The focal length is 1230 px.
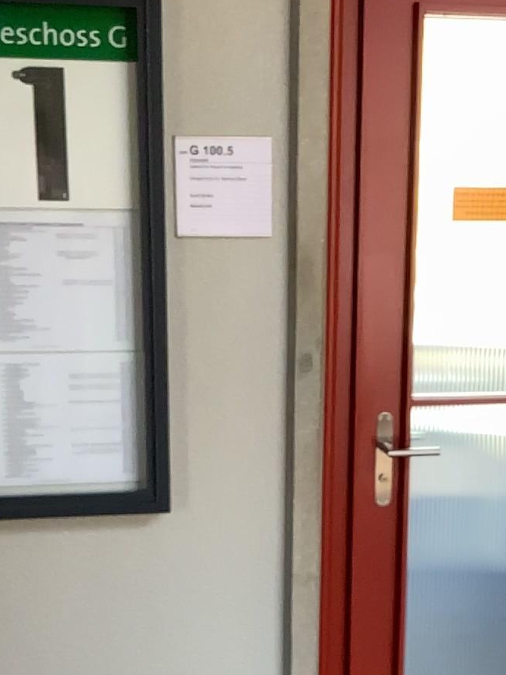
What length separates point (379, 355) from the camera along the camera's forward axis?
292 cm

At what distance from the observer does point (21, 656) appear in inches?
112

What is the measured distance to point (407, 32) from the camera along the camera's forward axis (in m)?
2.83

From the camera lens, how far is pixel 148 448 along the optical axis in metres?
2.80

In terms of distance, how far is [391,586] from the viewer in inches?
118

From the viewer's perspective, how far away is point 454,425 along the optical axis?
9.68 ft

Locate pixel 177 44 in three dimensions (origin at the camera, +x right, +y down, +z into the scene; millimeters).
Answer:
(-157, -618, 2704)

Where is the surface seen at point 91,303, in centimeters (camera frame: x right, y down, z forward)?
(-35, -7, 275)

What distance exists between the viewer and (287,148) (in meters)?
2.80

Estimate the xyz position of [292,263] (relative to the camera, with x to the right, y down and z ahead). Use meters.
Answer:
(0.09, -0.17, 2.85)

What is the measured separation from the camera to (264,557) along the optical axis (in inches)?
114

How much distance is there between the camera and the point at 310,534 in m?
2.97
